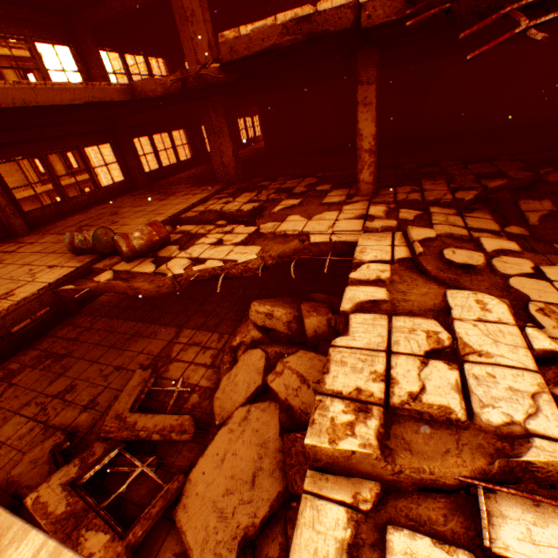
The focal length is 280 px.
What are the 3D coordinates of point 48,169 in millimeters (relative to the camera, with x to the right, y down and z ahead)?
(-7484, -3551, 9055)

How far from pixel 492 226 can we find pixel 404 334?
3.58 meters

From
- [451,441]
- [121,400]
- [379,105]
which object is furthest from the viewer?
[379,105]

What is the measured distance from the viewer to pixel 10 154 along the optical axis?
26.6 ft

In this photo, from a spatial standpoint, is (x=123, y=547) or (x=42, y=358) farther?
(x=42, y=358)

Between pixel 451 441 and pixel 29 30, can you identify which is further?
pixel 29 30

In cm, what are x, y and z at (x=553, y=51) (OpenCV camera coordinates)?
(928, -768, 944)

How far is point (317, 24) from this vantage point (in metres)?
3.69

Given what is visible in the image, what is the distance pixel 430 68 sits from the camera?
10.7 meters

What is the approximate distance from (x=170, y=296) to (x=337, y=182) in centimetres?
676

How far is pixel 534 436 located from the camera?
1.82 m

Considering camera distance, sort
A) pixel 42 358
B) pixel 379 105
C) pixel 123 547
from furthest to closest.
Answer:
pixel 379 105 → pixel 42 358 → pixel 123 547

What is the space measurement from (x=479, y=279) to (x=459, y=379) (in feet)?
5.97

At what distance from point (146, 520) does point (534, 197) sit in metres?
8.87

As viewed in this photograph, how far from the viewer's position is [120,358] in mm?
7484

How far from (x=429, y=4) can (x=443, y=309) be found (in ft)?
10.1

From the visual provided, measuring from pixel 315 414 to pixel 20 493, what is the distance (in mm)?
5907

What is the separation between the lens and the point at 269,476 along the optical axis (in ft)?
13.1

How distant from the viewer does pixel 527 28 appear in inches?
65.0

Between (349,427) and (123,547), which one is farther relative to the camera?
(123,547)

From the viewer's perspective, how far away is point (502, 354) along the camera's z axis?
7.70 ft

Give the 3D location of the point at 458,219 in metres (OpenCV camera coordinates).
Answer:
(3.27, -1.09, 5.10)

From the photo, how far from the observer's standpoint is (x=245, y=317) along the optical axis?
20.9 ft
